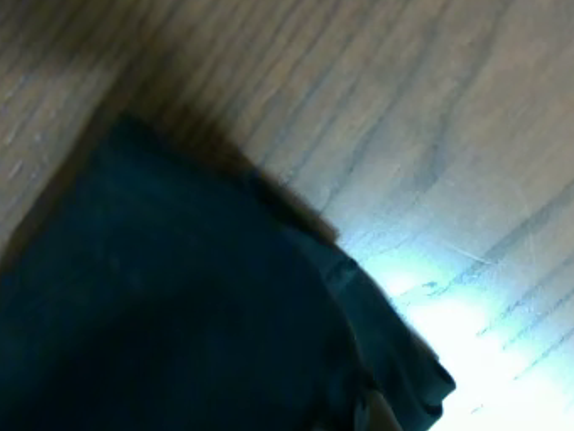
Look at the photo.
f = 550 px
**How far does the point at (319, 27) lie from the point of view of this shot?
A) 4.0 in
B) 2.5 in
C) 6.3 in**
C

**Let me know the depth of the point at (243, 203).
A) 9.5 in
B) 6.7 in**
B

**Tell me how far into the scene the point at (81, 229) sits, measured from the camera.
A) 6.6 in
B) 3.1 in
C) 4.5 in
D) 9.5 in**
A

**Does the gap between the lens and the point at (132, 237) exceed 20 in?
A) Yes
B) No**
B

**How far does the point at (49, 210) lie from the point of view of this shot?
A) 4.0 in
B) 6.6 in
C) 10.7 in**
B

**what depth is the point at (196, 114) at
A) 2.0 in
B) 3.6 in
C) 6.4 in**
C

**What distance separates the point at (264, 19) from the camera?
A) 13.4 in
B) 6.2 in**
B

